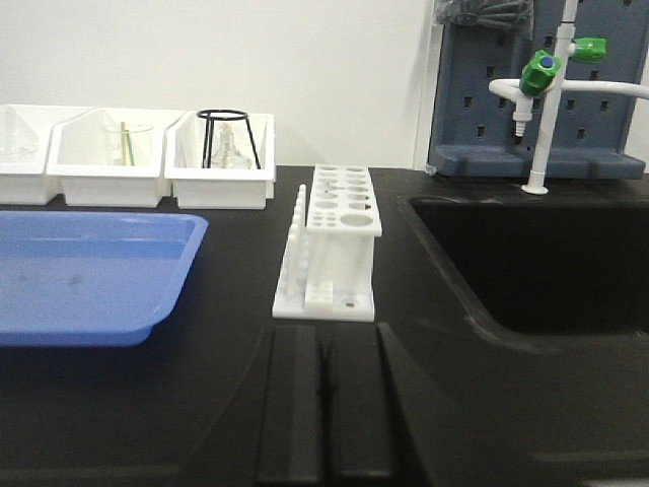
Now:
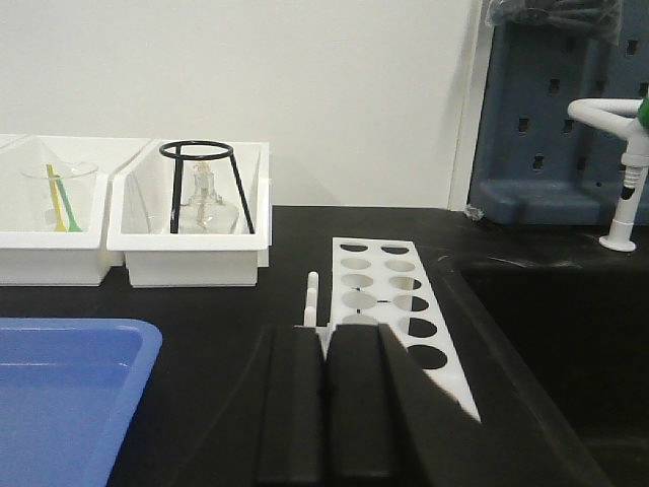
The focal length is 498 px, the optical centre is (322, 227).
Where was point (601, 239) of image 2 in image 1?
[523, 187]
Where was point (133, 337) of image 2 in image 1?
[188, 223]
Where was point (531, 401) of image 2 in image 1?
[437, 261]
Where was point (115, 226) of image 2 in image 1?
[169, 162]
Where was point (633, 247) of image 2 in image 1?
[545, 191]
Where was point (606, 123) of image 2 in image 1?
[509, 94]
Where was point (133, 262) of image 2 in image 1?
[180, 189]
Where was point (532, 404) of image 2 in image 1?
[437, 262]
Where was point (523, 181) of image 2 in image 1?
[469, 145]
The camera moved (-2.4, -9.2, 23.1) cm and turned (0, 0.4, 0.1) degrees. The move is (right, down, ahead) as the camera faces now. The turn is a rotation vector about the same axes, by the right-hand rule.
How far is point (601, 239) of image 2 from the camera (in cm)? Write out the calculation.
In image 1: (523, 187)
Lens distortion: small
With the camera's turn undone = (523, 187) rotated by (0, -0.4, -0.1) degrees = (519, 187)
Shift in x = 519 − 601 = -82 px
Pixels from centre = 519 − 322 = 197 px
Depth = (focal length × move right − pixels from centre × move ahead) ÷ shift = (498 × (-2.4) − 197 × 23.1) ÷ (-82) = (-1195.2 − 4550.7) ÷ (-82) = -5745.9 ÷ (-82) = 70.1 cm
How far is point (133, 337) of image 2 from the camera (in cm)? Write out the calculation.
In image 1: (188, 223)
Lens distortion: small
With the camera's turn undone = (188, 223) rotated by (0, -0.4, -0.1) degrees = (184, 223)
Shift in y = 223 − 337 = -114 px
Pixels from centre = 223 − 227 = -4 px
Depth = (focal length × move down − pixels from centre × move ahead) ÷ shift = (498 × (-9.2) − (-4) × 23.1) ÷ (-114) = (-4581.6 − (-92.4)) ÷ (-114) = -4489.2 ÷ (-114) = 39.4 cm
